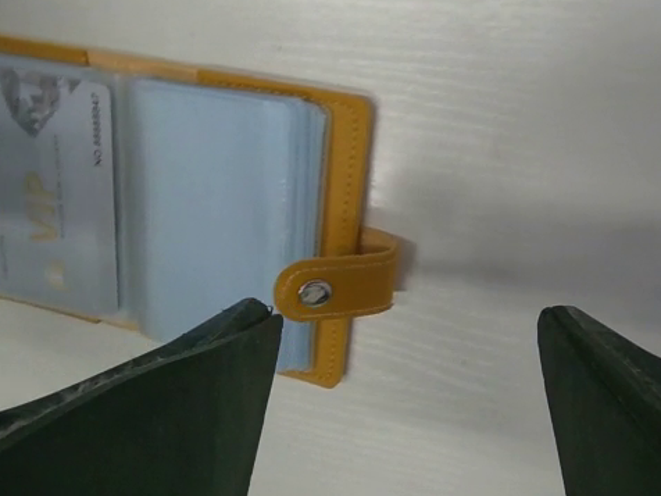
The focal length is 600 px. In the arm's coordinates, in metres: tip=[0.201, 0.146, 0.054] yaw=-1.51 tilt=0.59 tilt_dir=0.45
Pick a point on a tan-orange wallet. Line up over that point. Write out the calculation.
Tan-orange wallet: at (353, 264)
Spot straight below the gripper: (444, 249)
Error right in the picture ≈ -0.023 m
Error up in the picture ≈ 0.000 m
Picture right, in the arm's axes = (cos(yaw), sin(yaw)) = (cos(-1.51), sin(-1.51)) = (0.061, -0.998)
Picture up, in the arm's axes = (-sin(yaw), cos(yaw)) = (0.998, 0.061)
Move = error right · picture right + error up · picture up = -0.023 · (0.061, -0.998) + 0.000 · (0.998, 0.061) = (-0.001, 0.023) m
Goal = tip + move = (0.201, 0.146) + (-0.001, 0.023) = (0.200, 0.169) m
Length of the move = √((-0.001)² + 0.023²) = 0.023 m
Already lined up (within 0.02 m)? 0.023 ≥ 0.02, so no
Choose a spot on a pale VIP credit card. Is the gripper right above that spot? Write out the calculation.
Pale VIP credit card: at (38, 107)
Spot straight below the gripper: (444, 249)
Error right in the picture ≈ -0.142 m
Error up in the picture ≈ 0.041 m
Picture right, in the arm's axes = (cos(yaw), sin(yaw)) = (cos(-1.51), sin(-1.51)) = (0.061, -0.998)
Picture up, in the arm's axes = (-sin(yaw), cos(yaw)) = (0.998, 0.061)
Move = error right · picture right + error up · picture up = -0.142 · (0.061, -0.998) + 0.041 · (0.998, 0.061) = (0.032, 0.144) m
Goal = tip + move = (0.201, 0.146) + (0.032, 0.144) = (0.233, 0.290) m
Length of the move = √(0.032² + 0.144²) = 0.148 m
Lined up (within 0.02 m)? 0.148 ≥ 0.02, so no
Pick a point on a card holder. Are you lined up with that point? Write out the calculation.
Card holder: at (164, 177)
Spot straight below the gripper: (444, 249)
Error right in the picture ≈ -0.094 m
Error up in the picture ≈ 0.020 m
Picture right, in the arm's axes = (cos(yaw), sin(yaw)) = (cos(-1.51), sin(-1.51)) = (0.061, -0.998)
Picture up, in the arm's axes = (-sin(yaw), cos(yaw)) = (0.998, 0.061)
Move = error right · picture right + error up · picture up = -0.094 · (0.061, -0.998) + 0.020 · (0.998, 0.061) = (0.014, 0.095) m
Goal = tip + move = (0.201, 0.146) + (0.014, 0.095) = (0.215, 0.241) m
Length of the move = √(0.014² + 0.095²) = 0.096 m
Lined up (within 0.02 m)? 0.096 ≥ 0.02, so no
